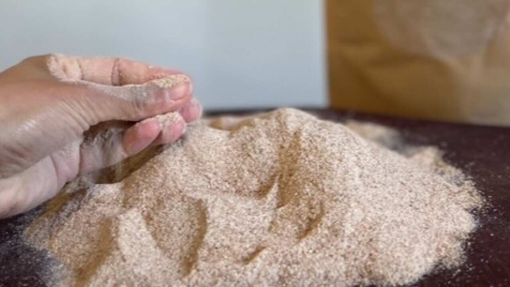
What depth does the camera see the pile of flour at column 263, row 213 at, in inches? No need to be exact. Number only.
20
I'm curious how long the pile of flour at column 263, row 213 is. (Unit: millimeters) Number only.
230
